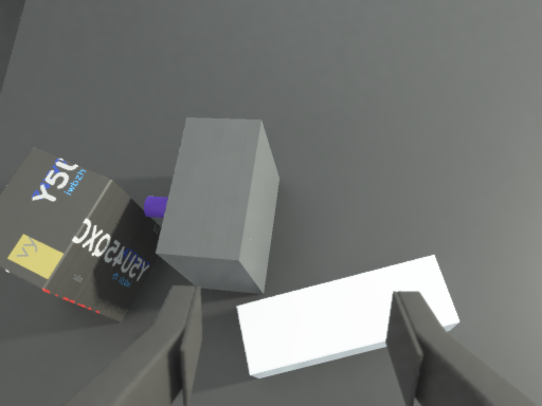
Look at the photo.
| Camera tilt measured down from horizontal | 65° |
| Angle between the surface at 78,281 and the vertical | 0° |
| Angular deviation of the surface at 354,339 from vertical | 90° |
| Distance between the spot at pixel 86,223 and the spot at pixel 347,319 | 14.3 cm |
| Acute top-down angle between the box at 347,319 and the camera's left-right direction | 13° |
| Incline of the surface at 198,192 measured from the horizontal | 0° |
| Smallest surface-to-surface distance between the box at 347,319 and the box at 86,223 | 7.1 cm |
